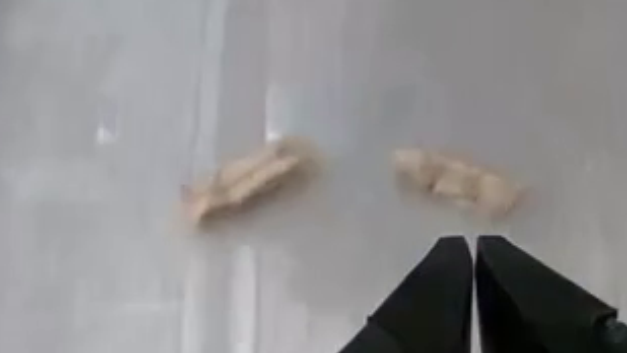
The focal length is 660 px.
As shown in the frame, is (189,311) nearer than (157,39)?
Yes

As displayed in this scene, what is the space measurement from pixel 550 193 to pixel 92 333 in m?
0.258

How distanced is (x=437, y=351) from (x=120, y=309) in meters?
0.306

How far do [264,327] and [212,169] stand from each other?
95 millimetres

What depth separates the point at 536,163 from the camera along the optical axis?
0.384 metres

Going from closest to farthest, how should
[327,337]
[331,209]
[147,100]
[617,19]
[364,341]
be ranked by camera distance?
[364,341] < [327,337] < [331,209] < [147,100] < [617,19]

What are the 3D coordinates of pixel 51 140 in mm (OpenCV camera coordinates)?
(-142, -20, 389)

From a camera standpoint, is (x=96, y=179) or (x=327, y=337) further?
(x=96, y=179)

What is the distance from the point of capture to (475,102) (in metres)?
0.402

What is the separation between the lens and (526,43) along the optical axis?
422 millimetres

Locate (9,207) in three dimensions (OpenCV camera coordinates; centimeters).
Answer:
(-15.6, 1.6, 37.1)

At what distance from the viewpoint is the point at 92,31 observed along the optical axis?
0.421 metres

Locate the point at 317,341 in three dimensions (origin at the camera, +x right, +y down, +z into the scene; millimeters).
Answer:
(3, 84, 341)

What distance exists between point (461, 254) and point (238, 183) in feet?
0.896

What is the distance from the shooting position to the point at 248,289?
353 millimetres

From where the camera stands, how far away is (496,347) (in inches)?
3.69

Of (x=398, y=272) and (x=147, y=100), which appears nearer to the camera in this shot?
(x=398, y=272)

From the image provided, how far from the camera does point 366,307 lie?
348 millimetres

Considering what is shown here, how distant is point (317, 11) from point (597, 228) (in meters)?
0.223

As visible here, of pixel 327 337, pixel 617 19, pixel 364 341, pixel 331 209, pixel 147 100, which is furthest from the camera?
pixel 617 19

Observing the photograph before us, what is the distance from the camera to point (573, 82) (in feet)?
1.344

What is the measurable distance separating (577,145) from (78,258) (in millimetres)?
290

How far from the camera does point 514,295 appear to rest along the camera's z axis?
81 millimetres
